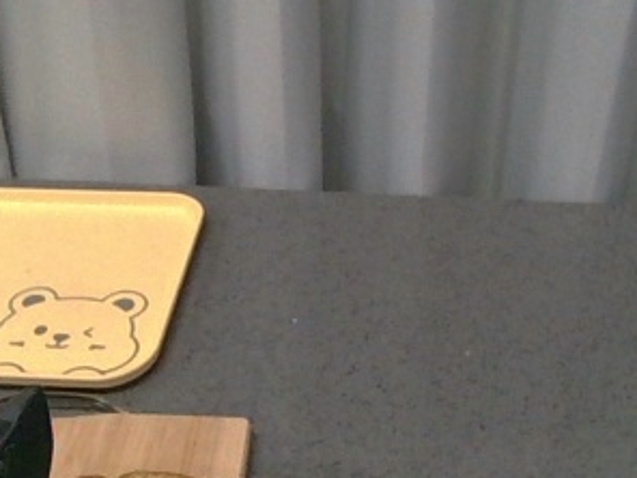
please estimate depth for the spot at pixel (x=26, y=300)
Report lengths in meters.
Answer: Approximately 0.59 meters
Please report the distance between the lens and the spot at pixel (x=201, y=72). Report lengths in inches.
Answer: Approximately 28 inches
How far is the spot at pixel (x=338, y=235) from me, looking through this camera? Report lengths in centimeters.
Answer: Approximately 68 centimeters
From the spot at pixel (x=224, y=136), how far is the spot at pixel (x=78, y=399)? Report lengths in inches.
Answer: Approximately 11 inches
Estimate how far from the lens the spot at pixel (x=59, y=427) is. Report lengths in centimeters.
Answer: Approximately 48 centimeters
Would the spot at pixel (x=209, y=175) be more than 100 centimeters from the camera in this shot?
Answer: No
